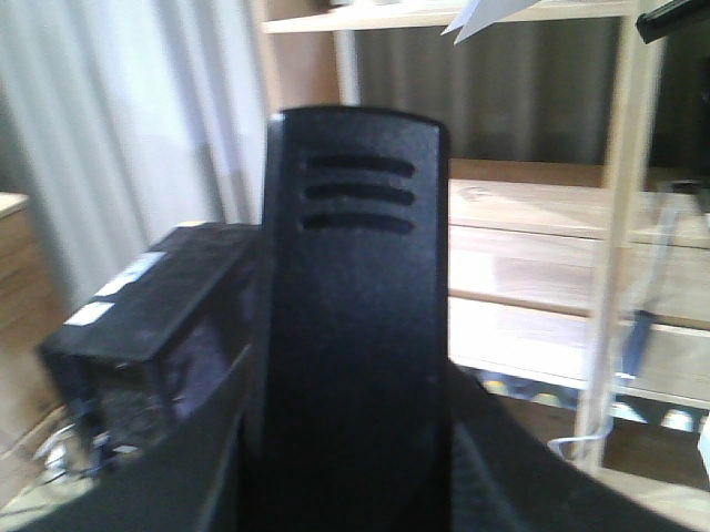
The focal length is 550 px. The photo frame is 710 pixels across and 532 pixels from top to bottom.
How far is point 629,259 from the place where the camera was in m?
0.897

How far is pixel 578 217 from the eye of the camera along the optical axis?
2.981 feet

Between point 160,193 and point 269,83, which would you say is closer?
point 269,83

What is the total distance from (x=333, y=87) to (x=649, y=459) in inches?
42.78

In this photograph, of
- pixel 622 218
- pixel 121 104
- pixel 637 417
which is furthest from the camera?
pixel 121 104

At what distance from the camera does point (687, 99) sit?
3.416 feet

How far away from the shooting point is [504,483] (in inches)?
2.67

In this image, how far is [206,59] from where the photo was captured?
134.8 cm

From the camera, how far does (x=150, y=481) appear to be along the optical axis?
0.220 ft

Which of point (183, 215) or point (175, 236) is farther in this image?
point (183, 215)

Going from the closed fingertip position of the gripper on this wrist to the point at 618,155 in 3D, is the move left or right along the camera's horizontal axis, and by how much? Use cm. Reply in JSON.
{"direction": "right", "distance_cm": 40.4}

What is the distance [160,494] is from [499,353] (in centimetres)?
109.0

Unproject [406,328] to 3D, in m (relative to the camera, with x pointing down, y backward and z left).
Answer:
(0.013, -0.087, -0.011)

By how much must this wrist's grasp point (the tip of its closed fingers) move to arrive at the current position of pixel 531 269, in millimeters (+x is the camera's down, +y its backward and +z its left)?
(12, -848, -337)

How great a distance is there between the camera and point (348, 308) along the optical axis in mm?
86

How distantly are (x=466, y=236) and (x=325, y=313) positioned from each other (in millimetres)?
932

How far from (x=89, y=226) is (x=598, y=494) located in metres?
2.006

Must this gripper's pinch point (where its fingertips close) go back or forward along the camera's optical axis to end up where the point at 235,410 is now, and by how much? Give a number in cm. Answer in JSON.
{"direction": "back", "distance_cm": 3.7}

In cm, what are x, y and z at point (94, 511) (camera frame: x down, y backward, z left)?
(2.8, -6.0, 2.6)

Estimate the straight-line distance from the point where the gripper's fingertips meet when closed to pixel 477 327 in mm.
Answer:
1004

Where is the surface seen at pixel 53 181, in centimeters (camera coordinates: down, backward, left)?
(-21.1, -181.0, 92.6)

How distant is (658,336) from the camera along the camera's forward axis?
93.8 cm

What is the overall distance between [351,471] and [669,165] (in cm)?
122.5

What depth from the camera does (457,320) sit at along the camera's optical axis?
106.9cm

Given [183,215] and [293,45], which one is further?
[183,215]

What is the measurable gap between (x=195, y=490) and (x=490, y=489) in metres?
0.034

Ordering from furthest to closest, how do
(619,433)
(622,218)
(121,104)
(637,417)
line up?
(121,104)
(619,433)
(637,417)
(622,218)
